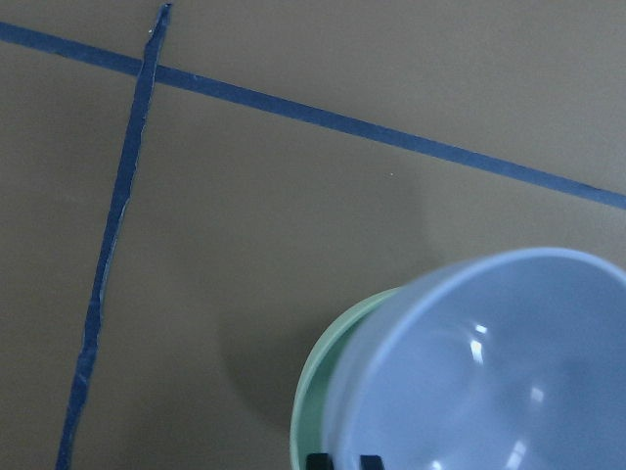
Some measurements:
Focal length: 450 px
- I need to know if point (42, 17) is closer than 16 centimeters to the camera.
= no
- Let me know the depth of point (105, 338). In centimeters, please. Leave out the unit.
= 25.9
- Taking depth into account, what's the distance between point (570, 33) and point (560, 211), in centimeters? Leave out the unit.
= 11.9
